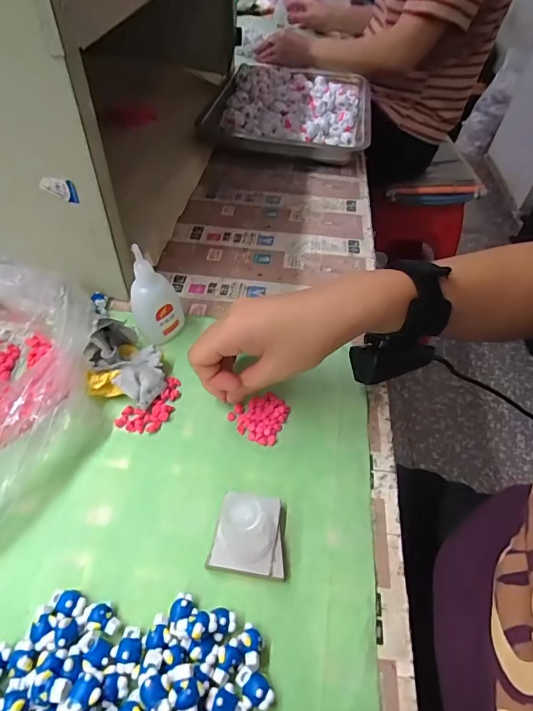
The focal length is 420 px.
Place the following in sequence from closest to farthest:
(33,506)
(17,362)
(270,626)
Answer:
(270,626)
(33,506)
(17,362)

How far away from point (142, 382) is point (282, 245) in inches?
9.72

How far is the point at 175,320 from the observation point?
386 mm

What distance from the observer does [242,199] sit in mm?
560

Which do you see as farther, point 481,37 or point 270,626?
point 481,37

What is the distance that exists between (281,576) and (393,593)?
71 millimetres

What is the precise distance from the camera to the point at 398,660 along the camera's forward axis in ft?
0.80

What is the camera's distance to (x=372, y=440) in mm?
335

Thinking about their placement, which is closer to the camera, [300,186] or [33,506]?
[33,506]

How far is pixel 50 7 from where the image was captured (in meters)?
0.25

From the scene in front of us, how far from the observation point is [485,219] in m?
1.46

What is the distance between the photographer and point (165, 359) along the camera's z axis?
0.38m

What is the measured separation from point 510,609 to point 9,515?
0.31 m

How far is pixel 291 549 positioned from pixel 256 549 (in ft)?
0.09

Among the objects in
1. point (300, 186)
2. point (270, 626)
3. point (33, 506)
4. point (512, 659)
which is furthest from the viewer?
point (300, 186)

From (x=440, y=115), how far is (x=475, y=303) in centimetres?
63.9

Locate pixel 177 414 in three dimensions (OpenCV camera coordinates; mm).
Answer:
(-73, 48, 345)

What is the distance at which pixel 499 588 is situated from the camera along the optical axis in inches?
9.18

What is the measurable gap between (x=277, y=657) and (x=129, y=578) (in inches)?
4.00

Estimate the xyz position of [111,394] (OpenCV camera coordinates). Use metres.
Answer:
(-0.127, 0.032, 0.345)

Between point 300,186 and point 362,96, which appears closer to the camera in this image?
point 300,186

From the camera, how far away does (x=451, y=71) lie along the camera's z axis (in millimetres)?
725

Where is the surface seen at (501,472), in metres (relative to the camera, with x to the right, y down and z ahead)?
(0.590, 0.294, 1.055)
